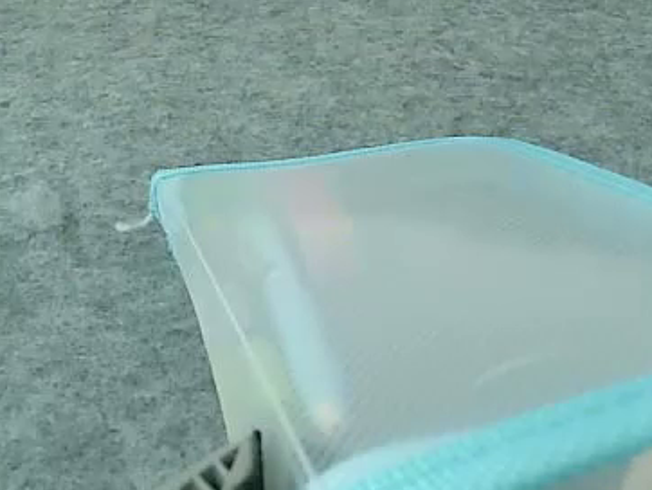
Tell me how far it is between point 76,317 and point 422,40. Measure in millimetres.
199 millimetres
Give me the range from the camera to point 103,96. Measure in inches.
13.5 inches
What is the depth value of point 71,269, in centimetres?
27.2 centimetres
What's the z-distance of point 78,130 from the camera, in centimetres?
32.8 centimetres
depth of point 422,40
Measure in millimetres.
368 millimetres
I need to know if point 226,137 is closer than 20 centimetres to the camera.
no
